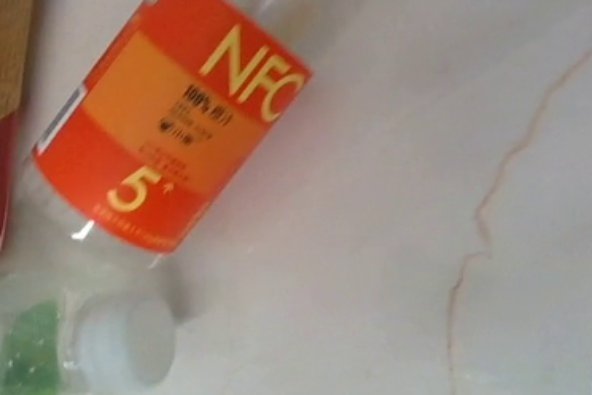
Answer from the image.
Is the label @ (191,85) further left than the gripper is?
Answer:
Yes
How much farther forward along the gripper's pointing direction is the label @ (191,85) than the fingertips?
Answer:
9.6 centimeters
